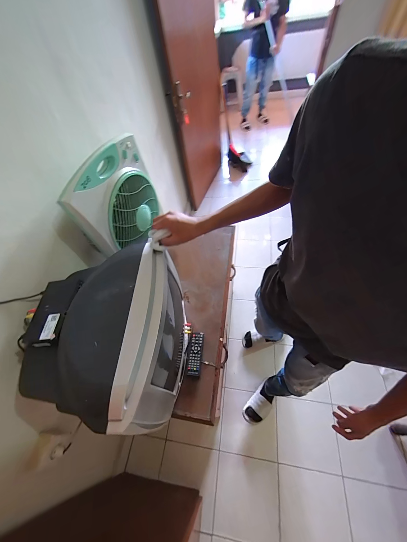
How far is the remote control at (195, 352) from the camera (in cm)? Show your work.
Edge pixels: (197, 332), (192, 377)
Actual span parallel to the image plane ~ 15.5 cm
Apparent span = sqrt((197 - 192)**2 + (377 - 332)**2) = 45 px
Focal length ~ 210 px
Depth = focal length * actual span / apparent span = 210 * 15.5 / 45 = 72.3 cm
